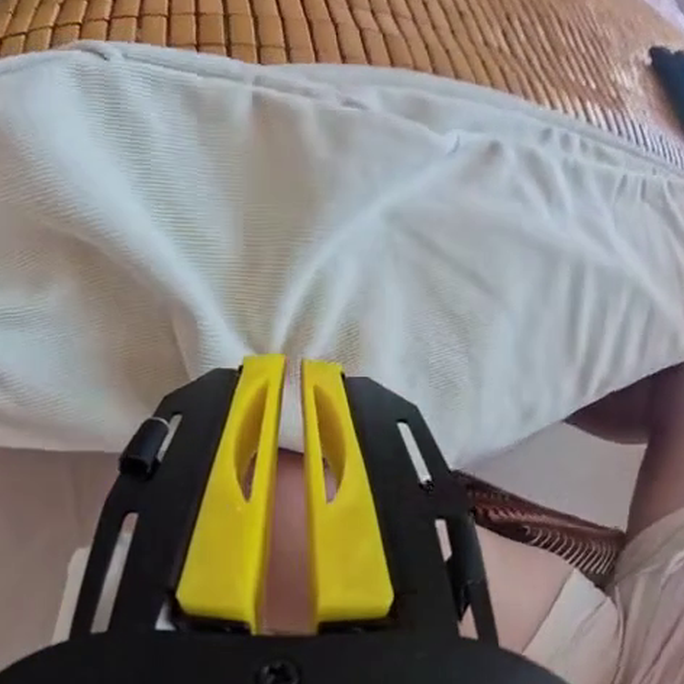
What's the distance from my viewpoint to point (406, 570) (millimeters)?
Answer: around 66 millimeters
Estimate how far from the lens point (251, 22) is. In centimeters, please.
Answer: around 31.8 centimeters
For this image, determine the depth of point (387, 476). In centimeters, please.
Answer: around 8.4 centimeters
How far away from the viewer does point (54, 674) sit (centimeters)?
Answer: around 3.6 centimeters
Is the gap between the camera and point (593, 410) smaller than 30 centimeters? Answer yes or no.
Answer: no
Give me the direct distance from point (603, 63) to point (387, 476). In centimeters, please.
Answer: around 85.2 centimeters
